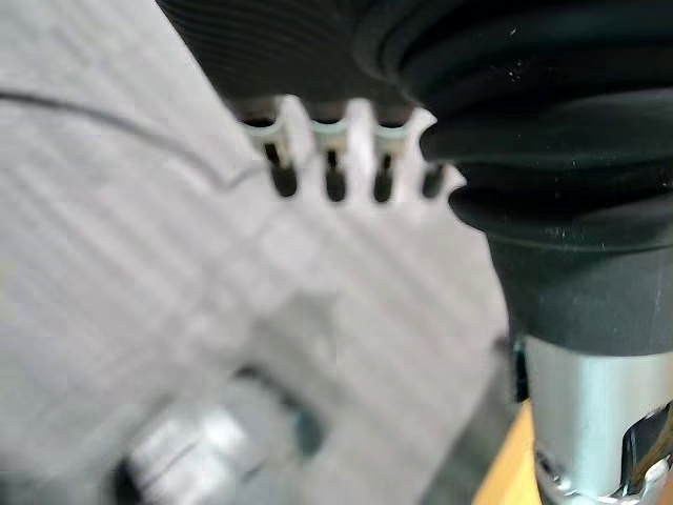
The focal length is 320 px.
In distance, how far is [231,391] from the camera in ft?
1.69

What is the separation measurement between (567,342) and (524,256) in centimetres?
2.0

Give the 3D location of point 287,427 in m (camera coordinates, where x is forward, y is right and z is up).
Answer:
(0.530, -0.098, -0.274)

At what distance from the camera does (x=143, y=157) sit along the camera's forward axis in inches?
21.37

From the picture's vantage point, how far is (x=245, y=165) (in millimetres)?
599

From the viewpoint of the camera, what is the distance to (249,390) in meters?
0.52

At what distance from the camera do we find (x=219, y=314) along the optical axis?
531mm

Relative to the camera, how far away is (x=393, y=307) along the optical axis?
63.8 centimetres

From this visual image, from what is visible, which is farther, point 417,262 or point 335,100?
point 417,262

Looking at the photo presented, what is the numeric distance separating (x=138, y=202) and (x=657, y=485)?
0.64 metres

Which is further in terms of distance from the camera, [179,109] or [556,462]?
[179,109]

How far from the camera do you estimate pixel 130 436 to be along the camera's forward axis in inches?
18.20

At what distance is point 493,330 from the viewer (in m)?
0.71

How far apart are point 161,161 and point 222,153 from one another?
102mm

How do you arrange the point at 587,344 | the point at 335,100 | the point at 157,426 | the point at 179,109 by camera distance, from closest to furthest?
the point at 587,344
the point at 335,100
the point at 157,426
the point at 179,109

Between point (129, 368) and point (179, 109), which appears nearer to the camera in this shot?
point (129, 368)

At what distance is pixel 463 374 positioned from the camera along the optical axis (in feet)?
2.16

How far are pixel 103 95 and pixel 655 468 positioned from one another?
29.70 inches

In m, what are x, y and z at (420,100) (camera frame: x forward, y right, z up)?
(0.060, 0.014, 0.030)

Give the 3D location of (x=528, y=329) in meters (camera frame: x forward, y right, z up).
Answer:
(0.069, 0.039, -0.014)

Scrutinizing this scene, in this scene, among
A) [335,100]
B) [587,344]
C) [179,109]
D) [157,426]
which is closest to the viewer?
[587,344]

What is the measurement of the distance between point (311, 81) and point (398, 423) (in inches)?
24.70

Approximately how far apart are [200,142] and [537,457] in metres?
0.65
